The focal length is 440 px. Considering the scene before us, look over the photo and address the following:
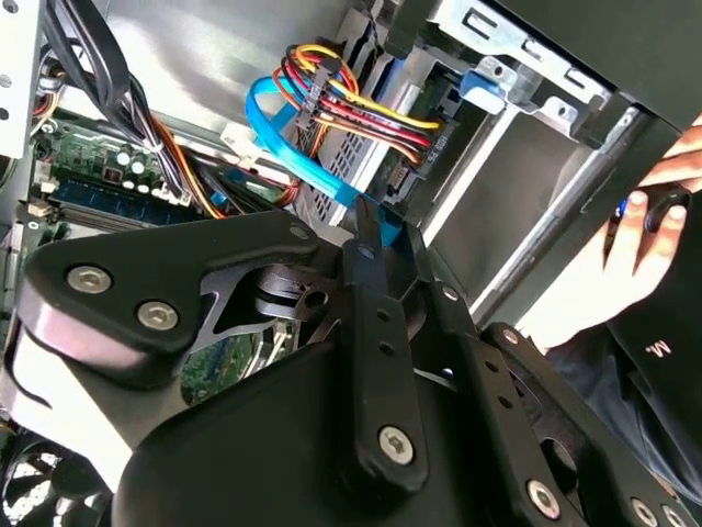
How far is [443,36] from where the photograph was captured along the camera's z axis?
6.37 inches

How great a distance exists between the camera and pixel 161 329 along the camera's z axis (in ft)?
0.228

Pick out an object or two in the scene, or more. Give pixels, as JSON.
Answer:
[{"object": "cables", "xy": [339, 109]}]

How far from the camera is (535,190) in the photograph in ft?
0.729

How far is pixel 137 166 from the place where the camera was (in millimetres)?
280

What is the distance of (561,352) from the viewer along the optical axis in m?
0.688

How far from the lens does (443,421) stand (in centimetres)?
8.4

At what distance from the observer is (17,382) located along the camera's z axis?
0.077m

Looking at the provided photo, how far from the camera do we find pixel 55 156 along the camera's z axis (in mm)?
272

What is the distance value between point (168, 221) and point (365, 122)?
192 millimetres

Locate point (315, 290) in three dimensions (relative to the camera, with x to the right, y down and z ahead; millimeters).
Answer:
(-9, 8, 115)

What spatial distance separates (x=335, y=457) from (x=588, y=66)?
0.502 feet

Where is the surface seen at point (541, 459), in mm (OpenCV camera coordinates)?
(33, 35, 75)

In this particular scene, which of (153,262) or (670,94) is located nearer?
(153,262)

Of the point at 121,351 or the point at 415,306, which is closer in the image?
the point at 121,351

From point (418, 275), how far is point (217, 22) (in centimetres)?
22.6

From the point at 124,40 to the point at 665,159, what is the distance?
1.401ft

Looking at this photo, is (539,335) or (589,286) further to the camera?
(539,335)
